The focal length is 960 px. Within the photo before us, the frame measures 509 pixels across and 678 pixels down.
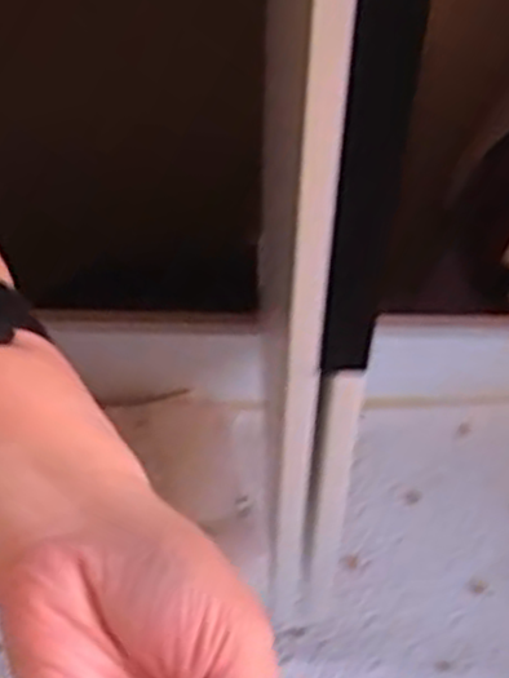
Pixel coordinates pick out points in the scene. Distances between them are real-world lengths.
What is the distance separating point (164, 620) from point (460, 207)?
1160 mm

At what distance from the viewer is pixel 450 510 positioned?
103.3 centimetres

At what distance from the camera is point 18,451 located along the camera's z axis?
0.274m

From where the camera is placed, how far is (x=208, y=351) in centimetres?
108.5

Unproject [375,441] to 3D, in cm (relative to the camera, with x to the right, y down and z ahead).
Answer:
(13.7, 11.7, 107.6)

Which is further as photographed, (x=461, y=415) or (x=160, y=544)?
(x=461, y=415)

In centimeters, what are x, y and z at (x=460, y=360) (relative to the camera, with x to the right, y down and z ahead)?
(22.8, 2.6, 106.1)

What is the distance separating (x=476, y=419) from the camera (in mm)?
1105

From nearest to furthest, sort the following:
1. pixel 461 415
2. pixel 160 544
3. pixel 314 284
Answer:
pixel 160 544 → pixel 314 284 → pixel 461 415

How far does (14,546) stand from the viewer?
25.9 centimetres

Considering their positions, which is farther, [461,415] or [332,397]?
[461,415]

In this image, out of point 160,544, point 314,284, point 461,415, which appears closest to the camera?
point 160,544

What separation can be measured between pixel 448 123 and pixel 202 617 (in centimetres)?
114.1

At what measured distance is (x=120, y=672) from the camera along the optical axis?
0.252 metres

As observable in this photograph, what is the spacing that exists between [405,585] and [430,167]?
62.4 centimetres

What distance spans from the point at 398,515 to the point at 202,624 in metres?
0.812

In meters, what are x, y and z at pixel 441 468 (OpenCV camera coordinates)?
(0.210, 0.146, 1.063)

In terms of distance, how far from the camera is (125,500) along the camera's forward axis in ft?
0.890

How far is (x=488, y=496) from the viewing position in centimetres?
103.9

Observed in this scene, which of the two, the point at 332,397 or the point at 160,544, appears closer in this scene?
the point at 160,544

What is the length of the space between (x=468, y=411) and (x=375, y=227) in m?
0.414

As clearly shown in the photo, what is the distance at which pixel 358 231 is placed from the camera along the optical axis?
1.447 meters

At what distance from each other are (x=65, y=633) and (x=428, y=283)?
121.3cm
